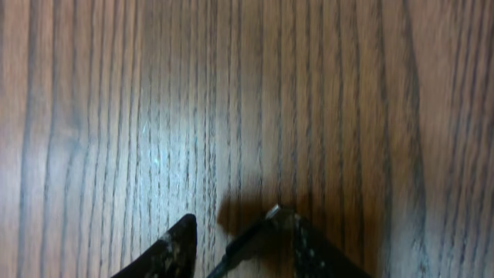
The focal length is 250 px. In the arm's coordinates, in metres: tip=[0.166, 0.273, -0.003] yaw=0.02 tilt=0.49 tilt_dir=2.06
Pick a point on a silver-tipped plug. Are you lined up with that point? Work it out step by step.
Silver-tipped plug: at (272, 210)
Spot straight below the gripper: (250, 220)
Offset right in the image ≈ 0.009 m
Offset up in the image ≈ 0.005 m
Image right, in the arm's axes = (cos(yaw), sin(yaw)) = (cos(0.02), sin(0.02)) = (1.000, 0.020)
Image up, in the arm's axes = (-sin(yaw), cos(yaw)) = (-0.020, 1.000)
Move = offset right · image right + offset up · image up = 0.009 · (1.000, 0.020) + 0.005 · (-0.020, 1.000) = (0.009, 0.005) m
Target = tip + move = (0.166, 0.273) + (0.009, 0.005) = (0.175, 0.278) m
Distance to move = √(0.009² + 0.005²) = 0.010 m
Lined up (within 0.02 m)? 0.010 < 0.02, so yes
